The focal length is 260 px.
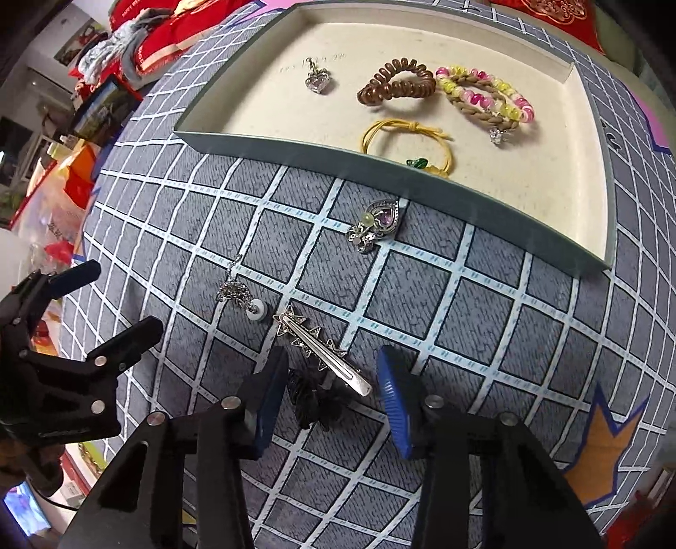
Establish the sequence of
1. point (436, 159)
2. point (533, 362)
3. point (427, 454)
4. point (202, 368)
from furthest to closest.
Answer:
1. point (202, 368)
2. point (436, 159)
3. point (533, 362)
4. point (427, 454)

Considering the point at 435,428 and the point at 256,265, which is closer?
the point at 435,428

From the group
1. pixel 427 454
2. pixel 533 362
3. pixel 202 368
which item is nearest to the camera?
pixel 427 454

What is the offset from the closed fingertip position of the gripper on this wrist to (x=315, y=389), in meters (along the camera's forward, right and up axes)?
(0.003, -0.009, -0.017)

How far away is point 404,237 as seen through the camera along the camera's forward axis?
13.3 cm

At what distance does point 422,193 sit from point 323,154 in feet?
0.175

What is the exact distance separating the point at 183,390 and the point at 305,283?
0.397 ft

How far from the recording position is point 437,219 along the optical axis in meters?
0.130

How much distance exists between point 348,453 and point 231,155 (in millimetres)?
213

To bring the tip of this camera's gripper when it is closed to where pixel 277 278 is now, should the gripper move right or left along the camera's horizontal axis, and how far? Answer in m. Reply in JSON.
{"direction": "left", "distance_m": 0.032}

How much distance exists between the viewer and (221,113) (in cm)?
17.1

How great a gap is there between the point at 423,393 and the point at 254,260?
4.64 inches

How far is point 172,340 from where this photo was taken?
0.532 feet

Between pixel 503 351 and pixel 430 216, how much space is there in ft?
0.274

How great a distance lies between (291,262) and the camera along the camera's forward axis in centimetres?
14.5

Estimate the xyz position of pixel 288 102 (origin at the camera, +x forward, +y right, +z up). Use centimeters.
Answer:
(15.9, -3.2, 14.2)

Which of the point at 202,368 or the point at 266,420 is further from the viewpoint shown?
the point at 202,368

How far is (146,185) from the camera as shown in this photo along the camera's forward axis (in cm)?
19.4

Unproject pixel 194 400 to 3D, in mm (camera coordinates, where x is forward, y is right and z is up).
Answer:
(153, -97, -79)

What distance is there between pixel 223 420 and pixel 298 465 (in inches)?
3.63

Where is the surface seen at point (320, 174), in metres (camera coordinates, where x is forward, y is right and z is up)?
(0.148, -0.006, 0.070)

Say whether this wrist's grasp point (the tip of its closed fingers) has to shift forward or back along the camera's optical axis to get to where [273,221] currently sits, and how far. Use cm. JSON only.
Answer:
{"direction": "forward", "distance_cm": 2.0}

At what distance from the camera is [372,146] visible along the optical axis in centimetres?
14.0

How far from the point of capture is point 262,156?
0.151 metres

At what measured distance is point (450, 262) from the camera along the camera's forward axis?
0.125 metres

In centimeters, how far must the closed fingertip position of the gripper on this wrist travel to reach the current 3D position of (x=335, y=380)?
1.3

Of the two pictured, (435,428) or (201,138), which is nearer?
(435,428)
